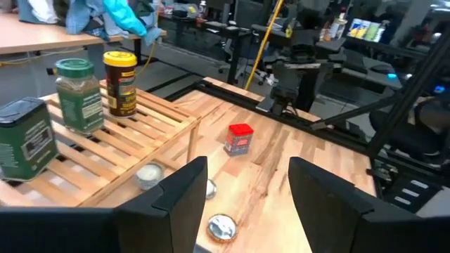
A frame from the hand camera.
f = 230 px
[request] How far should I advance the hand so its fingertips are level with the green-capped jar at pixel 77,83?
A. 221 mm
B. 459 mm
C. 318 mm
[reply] A
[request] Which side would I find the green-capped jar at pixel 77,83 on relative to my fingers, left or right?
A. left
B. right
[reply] A
